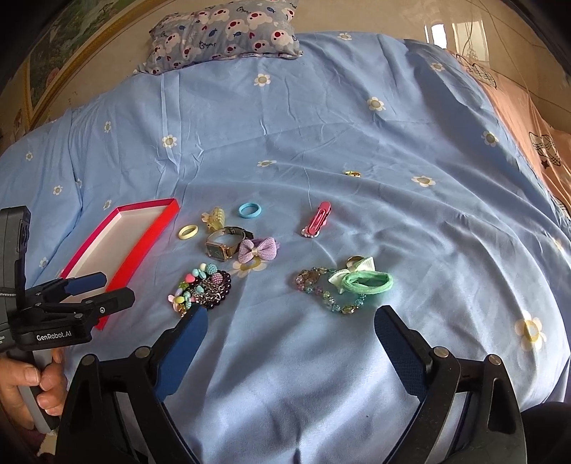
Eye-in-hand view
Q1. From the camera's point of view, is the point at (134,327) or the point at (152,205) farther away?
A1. point at (152,205)

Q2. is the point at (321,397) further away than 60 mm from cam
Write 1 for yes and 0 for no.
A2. 1

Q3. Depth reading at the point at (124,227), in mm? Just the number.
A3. 394

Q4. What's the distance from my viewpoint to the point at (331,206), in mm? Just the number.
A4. 302

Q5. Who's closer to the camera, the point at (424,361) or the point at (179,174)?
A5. point at (424,361)

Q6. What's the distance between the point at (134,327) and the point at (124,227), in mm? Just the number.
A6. 309

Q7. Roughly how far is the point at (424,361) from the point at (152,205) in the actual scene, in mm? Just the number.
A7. 507

